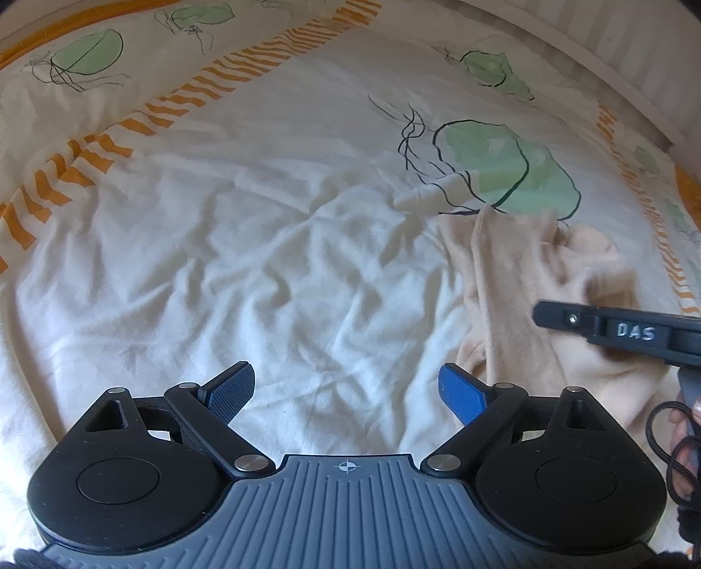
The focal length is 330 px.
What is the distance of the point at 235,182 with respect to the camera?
0.241 m

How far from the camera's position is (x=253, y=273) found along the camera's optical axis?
200 mm

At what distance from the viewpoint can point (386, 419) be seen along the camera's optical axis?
0.166 metres

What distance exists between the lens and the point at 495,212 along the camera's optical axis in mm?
297

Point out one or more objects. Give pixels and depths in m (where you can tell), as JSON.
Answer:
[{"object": "white bedspread", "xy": [246, 244], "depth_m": 0.211}, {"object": "black cable", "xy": [670, 455]}, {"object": "small beige garment", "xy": [517, 280], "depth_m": 0.242}]

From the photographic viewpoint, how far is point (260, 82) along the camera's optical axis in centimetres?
35.8

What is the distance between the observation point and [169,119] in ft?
0.915

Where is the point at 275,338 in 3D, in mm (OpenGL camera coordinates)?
(-40, -26, -180)

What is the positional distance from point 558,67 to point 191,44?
1076mm

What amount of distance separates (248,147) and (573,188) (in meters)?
0.433

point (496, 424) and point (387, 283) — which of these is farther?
point (387, 283)

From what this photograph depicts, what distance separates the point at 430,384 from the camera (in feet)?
0.607

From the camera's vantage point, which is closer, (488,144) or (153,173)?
(153,173)

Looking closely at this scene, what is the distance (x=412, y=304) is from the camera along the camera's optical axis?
0.701ft

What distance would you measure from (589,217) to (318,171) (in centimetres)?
35.7

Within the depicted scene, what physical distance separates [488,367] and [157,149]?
32.6 cm

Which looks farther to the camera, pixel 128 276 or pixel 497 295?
pixel 497 295

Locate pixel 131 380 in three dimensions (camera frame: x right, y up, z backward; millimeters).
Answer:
(-115, -47, -143)
